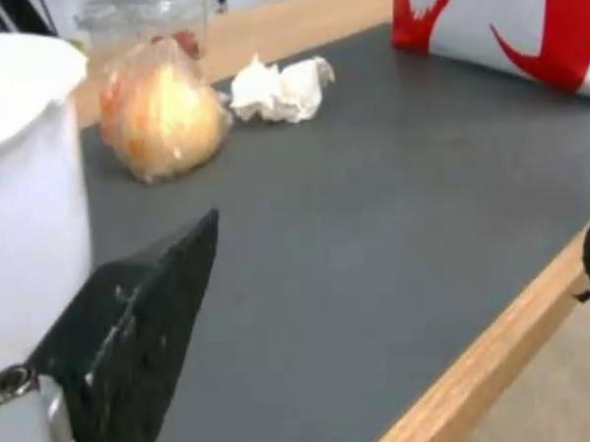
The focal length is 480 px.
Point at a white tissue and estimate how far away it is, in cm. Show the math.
Location: (289, 94)
Edges: (230, 87), (322, 90)
Apparent span = sqrt((322 - 230)^2 + (90 - 87)^2) = 92 px
True span: about 8.0 cm
Distance = focal length * true span / apparent span = 480 * 8.0 / 92 = 41.7 cm
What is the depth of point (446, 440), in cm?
21.7
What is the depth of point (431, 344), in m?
0.245
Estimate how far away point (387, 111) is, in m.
0.450
